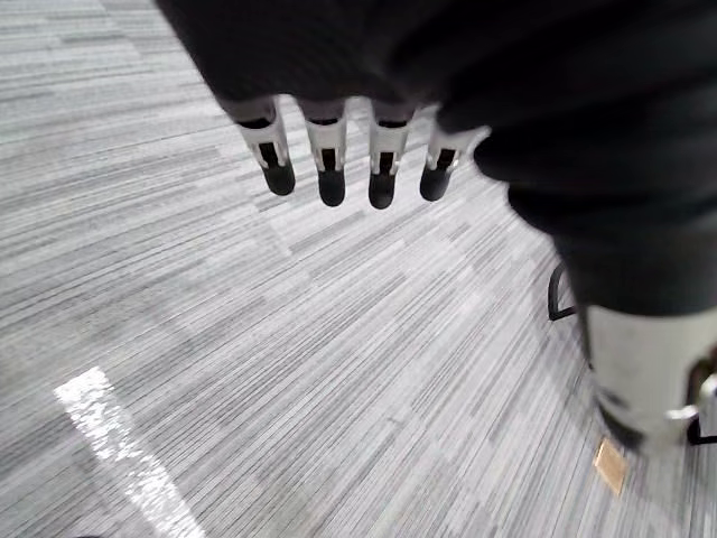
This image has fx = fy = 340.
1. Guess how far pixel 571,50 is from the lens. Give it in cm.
5 cm.
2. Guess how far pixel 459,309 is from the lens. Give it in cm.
82 cm.
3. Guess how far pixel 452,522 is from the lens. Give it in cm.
61 cm.
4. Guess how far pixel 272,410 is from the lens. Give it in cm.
53 cm.
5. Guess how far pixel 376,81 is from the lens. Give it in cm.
7 cm.
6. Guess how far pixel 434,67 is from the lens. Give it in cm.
6 cm.
